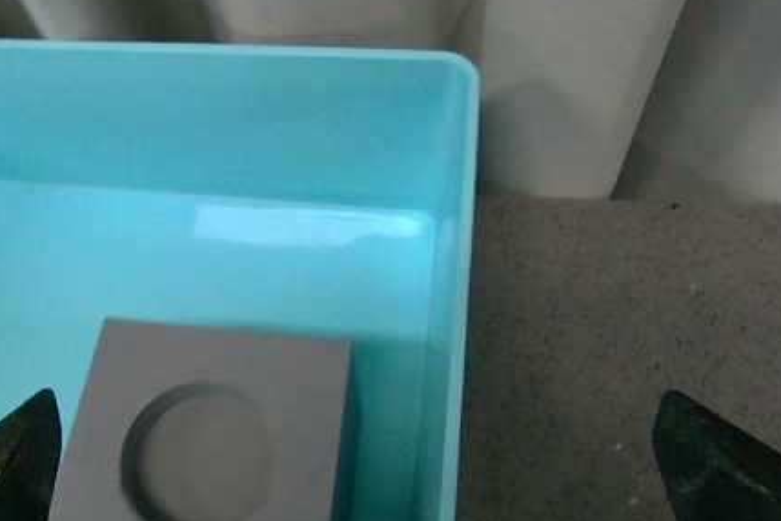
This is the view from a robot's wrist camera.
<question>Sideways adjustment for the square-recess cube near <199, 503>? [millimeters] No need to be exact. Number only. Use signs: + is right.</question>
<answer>-35</answer>
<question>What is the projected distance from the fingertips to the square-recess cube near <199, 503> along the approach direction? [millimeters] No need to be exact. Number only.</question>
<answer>84</answer>
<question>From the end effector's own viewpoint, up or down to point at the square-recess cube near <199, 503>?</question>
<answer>down</answer>
